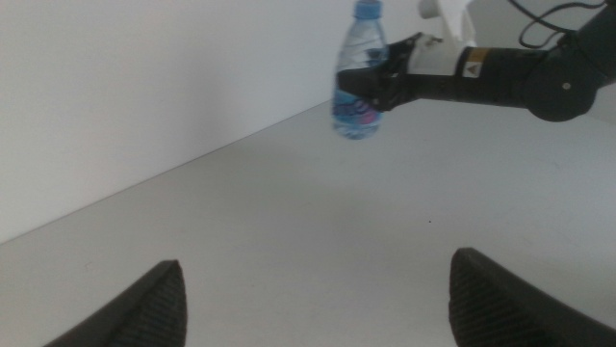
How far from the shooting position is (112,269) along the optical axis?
0.53 metres

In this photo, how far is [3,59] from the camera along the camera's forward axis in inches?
19.45

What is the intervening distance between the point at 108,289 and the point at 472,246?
422 millimetres

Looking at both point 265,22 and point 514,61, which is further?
point 265,22

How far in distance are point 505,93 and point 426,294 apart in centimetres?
21.4

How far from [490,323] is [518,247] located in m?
0.44

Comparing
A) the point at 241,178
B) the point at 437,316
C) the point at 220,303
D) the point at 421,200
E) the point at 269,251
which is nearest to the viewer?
the point at 437,316

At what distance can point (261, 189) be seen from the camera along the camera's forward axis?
24.97 inches

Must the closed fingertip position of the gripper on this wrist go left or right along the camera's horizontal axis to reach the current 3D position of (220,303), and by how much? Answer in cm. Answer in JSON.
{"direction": "left", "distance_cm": 9.9}

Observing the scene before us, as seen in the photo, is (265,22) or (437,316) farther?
(265,22)

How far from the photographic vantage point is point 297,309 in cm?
45.5

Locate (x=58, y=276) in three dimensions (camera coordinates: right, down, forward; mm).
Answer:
(-304, 125, 533)

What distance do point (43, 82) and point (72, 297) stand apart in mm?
258

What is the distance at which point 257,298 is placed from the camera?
0.47m

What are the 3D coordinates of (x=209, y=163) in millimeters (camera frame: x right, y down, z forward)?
(-160, -16, 706)

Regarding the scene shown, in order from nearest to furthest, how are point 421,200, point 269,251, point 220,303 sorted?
point 220,303 < point 269,251 < point 421,200

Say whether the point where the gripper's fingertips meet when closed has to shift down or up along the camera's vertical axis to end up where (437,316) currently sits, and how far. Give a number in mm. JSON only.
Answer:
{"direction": "down", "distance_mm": 110}

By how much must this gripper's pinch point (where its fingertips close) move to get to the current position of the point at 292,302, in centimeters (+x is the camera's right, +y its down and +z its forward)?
(-2.1, 10.6, 34.5)

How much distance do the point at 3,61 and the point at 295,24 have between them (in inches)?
16.03

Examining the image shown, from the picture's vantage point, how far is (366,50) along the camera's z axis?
18.76 inches

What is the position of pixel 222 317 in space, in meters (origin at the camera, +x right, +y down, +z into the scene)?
(-0.089, 0.151, 0.457)

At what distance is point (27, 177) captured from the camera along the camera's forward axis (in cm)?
56.7

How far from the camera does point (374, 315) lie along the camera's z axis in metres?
0.44

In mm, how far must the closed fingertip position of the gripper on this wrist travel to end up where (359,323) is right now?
340

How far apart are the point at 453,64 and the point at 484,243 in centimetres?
20.9

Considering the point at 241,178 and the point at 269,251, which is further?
the point at 241,178

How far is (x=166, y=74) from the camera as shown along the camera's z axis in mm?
619
